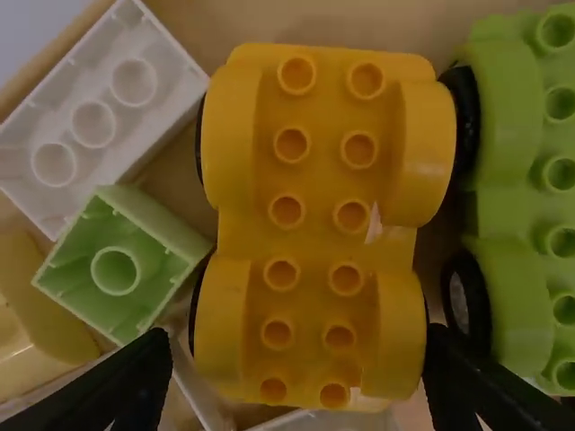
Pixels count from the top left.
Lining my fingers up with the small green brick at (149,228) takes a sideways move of 1.5 inches left.
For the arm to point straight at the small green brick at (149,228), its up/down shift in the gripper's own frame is 1.2 inches up.
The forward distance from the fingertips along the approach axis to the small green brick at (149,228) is 0.4 inches.
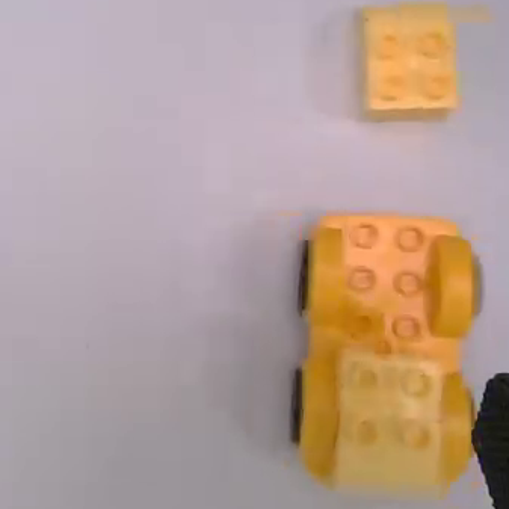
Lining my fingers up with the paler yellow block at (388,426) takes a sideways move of 2.4 inches right.
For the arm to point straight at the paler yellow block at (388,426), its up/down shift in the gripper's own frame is 3.0 inches down.
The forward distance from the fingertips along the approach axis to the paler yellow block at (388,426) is 2.6 inches.
